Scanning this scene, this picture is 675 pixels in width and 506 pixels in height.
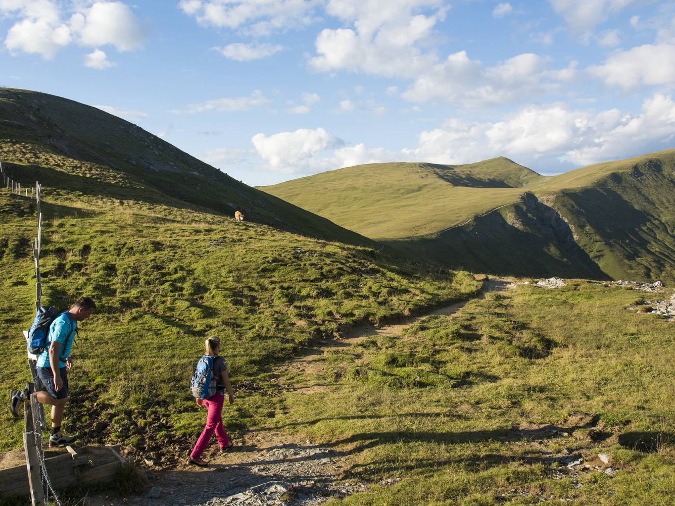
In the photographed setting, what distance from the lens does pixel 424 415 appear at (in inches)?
523

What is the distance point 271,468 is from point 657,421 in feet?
30.3

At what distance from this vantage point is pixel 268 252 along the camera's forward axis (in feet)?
102

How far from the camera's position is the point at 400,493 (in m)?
9.27

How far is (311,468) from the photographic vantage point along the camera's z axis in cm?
1041

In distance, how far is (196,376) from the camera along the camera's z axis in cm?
1080

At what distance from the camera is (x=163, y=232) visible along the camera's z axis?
33585mm

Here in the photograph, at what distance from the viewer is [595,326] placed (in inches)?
897

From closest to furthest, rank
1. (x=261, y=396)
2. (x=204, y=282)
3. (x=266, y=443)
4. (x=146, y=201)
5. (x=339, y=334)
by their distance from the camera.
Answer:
(x=266, y=443)
(x=261, y=396)
(x=339, y=334)
(x=204, y=282)
(x=146, y=201)

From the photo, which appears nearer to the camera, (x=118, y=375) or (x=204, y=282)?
(x=118, y=375)

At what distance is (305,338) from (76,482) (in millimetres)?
12215

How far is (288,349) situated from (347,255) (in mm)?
15037

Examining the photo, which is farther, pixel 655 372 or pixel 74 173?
pixel 74 173

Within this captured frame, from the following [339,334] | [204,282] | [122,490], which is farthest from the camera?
[204,282]

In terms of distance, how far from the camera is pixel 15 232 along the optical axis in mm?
29072

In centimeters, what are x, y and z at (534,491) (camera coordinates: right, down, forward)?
(365, 447, 955)

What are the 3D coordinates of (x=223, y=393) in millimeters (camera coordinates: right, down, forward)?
(-2558, 3138, 10865)

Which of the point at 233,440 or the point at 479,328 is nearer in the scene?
the point at 233,440

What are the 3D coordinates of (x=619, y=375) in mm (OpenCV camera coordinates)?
(8832, 3889, 16375)

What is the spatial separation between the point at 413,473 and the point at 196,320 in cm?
1355

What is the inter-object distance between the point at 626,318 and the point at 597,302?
389 cm

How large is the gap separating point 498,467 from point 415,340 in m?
10.8

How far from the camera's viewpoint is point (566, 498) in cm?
930
